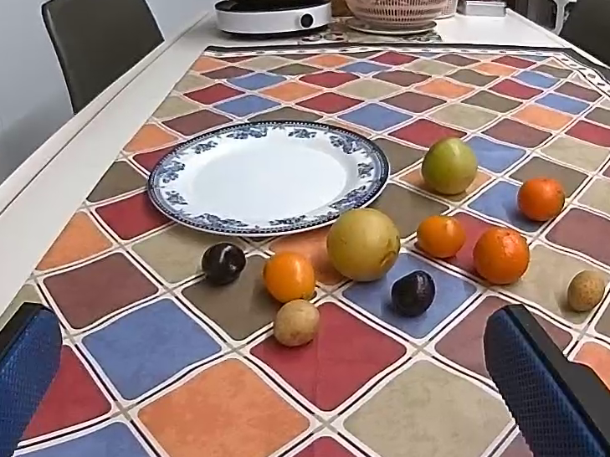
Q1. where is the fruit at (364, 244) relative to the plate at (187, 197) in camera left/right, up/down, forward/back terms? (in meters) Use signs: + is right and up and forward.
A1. [0.132, -0.022, -0.126]

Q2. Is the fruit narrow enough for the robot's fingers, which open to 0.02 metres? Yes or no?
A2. no

